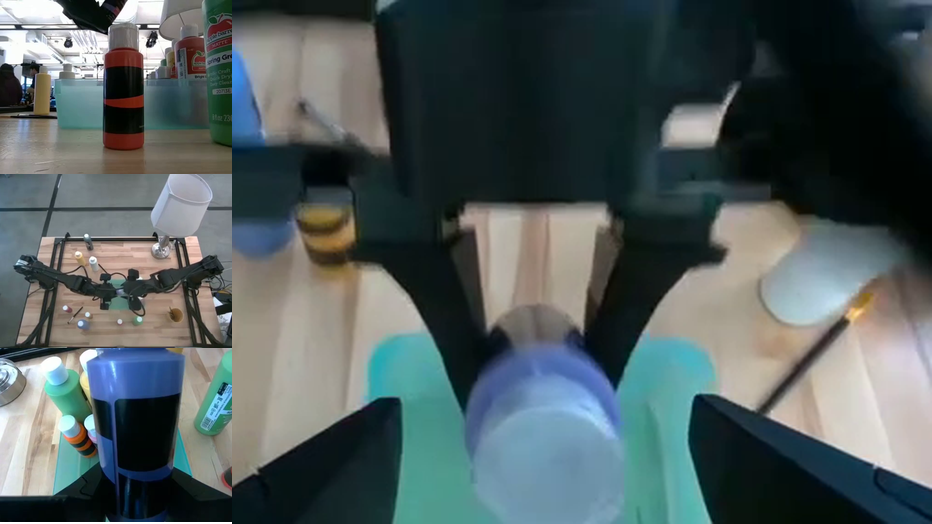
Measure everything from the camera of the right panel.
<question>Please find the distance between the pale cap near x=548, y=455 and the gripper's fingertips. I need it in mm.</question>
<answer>Around 8 mm.</answer>
